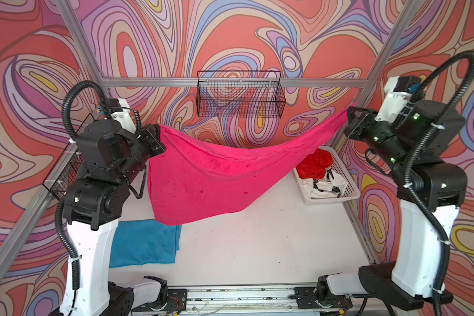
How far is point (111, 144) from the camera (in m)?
0.34
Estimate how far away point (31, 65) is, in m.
0.60
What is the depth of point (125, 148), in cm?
36.5
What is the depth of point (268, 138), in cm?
121.2
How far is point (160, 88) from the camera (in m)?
0.97
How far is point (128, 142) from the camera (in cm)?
43.0
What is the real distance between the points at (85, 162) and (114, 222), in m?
0.11
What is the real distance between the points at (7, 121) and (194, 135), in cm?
76.1
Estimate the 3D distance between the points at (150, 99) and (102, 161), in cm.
78.0
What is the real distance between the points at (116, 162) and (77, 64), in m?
0.72
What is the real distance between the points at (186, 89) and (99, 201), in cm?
80.2
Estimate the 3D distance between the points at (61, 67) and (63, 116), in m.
0.61
